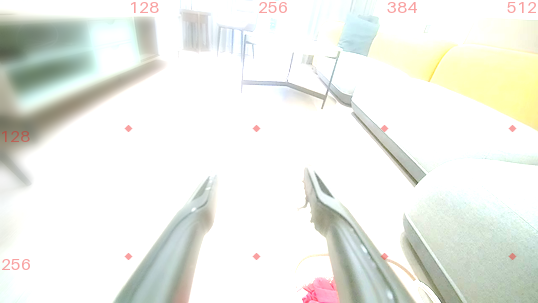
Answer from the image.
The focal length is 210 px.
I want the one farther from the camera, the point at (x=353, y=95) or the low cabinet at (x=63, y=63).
The point at (x=353, y=95).
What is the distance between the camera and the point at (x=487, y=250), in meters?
About 0.42 meters.
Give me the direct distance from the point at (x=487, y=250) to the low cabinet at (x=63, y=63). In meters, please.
About 2.02 meters.
